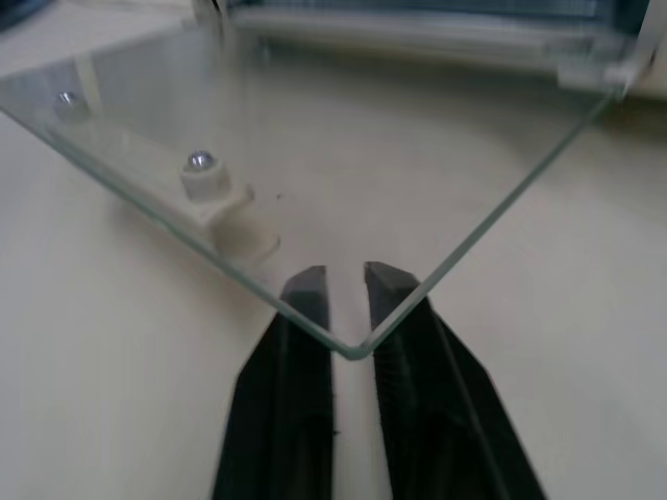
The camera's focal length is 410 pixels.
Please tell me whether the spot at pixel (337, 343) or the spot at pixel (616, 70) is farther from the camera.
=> The spot at pixel (616, 70)
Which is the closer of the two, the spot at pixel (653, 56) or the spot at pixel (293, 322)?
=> The spot at pixel (293, 322)
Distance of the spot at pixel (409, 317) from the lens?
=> 7.0 centimeters
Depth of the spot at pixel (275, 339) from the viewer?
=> 6.9 centimeters
